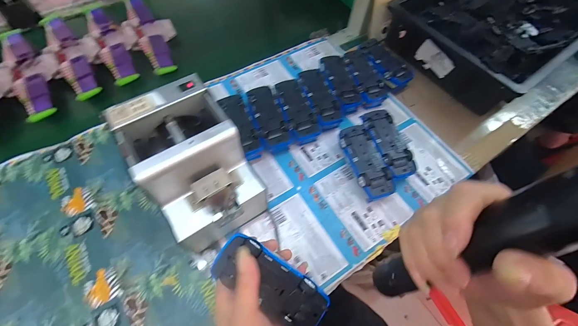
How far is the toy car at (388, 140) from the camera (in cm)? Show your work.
Opposite edges: (372, 111), (408, 176)
Actual size ≈ 13.0 cm
Size in pixels = sqrt((408 - 372)^2 + (176 - 111)^2) = 74 px
Focal length ≈ 260 px
Depth = focal length * actual size / size in pixels = 260 * 13.0 / 74 = 45.7 cm
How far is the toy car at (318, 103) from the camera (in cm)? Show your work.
Opposite edges: (308, 70), (335, 127)
Actual size ≈ 12.3 cm
Size in pixels = sqrt((335 - 308)^2 + (127 - 70)^2) = 63 px
Depth = focal length * actual size / size in pixels = 260 * 12.3 / 63 = 50.8 cm
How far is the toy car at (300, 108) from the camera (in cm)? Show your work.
Opposite edges: (285, 80), (310, 142)
Actual size ≈ 12.3 cm
Size in pixels = sqrt((310 - 285)^2 + (142 - 80)^2) = 67 px
Depth = focal length * actual size / size in pixels = 260 * 12.3 / 67 = 47.7 cm
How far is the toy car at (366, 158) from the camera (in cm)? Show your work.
Opposite edges: (348, 127), (384, 197)
Actual size ≈ 13.1 cm
Size in pixels = sqrt((384 - 348)^2 + (197 - 127)^2) = 79 px
Depth = focal length * actual size / size in pixels = 260 * 13.1 / 79 = 43.1 cm
